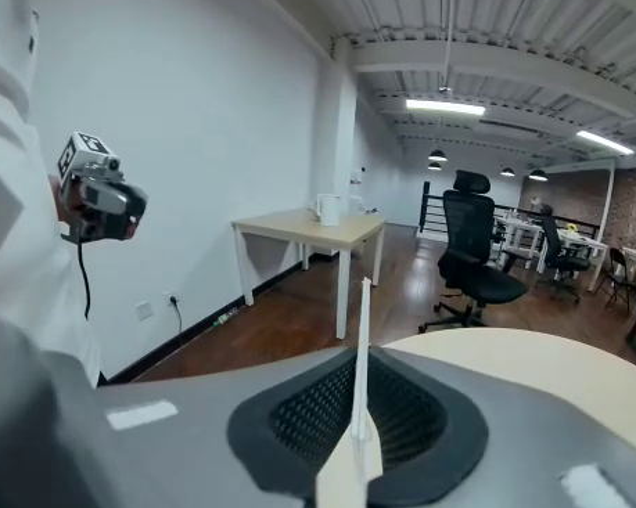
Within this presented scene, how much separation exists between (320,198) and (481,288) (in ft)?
4.075

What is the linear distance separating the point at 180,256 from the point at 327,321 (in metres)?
1.146

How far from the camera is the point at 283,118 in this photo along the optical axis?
180.6 cm

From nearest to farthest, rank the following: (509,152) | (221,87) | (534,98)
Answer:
(221,87) < (534,98) < (509,152)

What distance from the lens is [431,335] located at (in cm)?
42.7

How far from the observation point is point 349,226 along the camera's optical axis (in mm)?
1516

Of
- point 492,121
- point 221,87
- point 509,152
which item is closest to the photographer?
point 221,87

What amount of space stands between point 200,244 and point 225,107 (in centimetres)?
96.8

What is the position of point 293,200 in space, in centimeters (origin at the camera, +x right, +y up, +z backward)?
(-27.9, 58.0, -225.0)

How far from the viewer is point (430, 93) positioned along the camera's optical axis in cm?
296.3

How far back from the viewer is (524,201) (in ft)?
14.019

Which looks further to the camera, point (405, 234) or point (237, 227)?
point (405, 234)

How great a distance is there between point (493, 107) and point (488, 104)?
15.4cm

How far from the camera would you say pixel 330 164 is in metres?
2.423

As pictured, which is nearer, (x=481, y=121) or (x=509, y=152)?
(x=481, y=121)

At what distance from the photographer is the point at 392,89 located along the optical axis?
322.3 cm

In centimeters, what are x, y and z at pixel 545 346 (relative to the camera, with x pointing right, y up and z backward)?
(55.0, -24.9, -30.8)

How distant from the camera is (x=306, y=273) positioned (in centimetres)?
249.3

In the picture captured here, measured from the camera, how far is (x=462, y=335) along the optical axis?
41.0cm

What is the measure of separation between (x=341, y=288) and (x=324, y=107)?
2.198 meters

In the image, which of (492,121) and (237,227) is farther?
(492,121)

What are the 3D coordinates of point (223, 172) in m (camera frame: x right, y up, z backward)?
(-0.700, 0.580, -1.453)

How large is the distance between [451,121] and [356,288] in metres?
4.988
